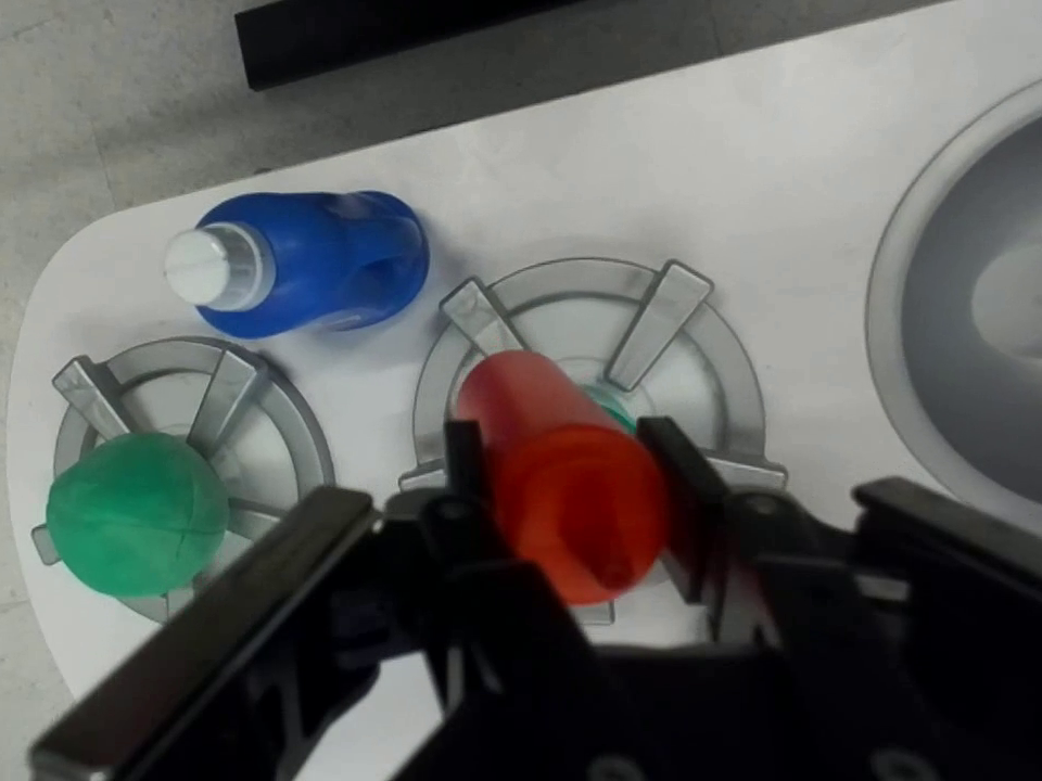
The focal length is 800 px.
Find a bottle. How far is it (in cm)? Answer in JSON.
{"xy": [294, 258], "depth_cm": 23.4}
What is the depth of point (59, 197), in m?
0.849
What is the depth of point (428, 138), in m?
0.324
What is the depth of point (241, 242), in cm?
21.9
